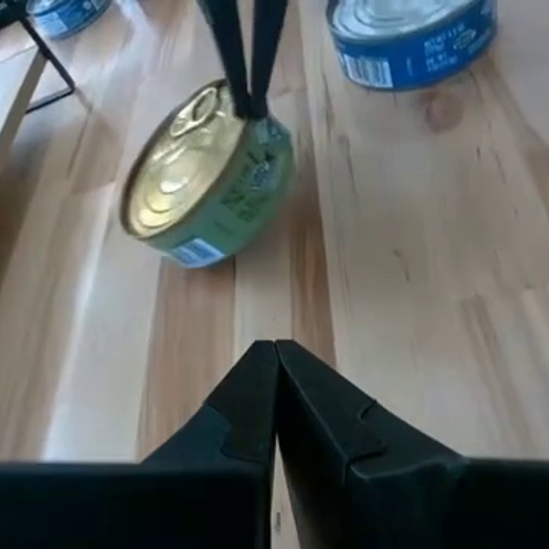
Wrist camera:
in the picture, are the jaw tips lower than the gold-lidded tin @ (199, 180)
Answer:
Yes.
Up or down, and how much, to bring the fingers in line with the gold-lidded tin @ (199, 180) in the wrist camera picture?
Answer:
Up: 2.4 centimetres.
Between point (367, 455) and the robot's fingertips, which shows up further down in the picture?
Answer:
Point (367, 455).
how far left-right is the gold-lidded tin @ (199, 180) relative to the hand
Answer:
Left: 2.5 centimetres.
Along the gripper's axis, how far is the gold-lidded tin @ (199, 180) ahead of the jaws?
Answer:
11.0 centimetres.
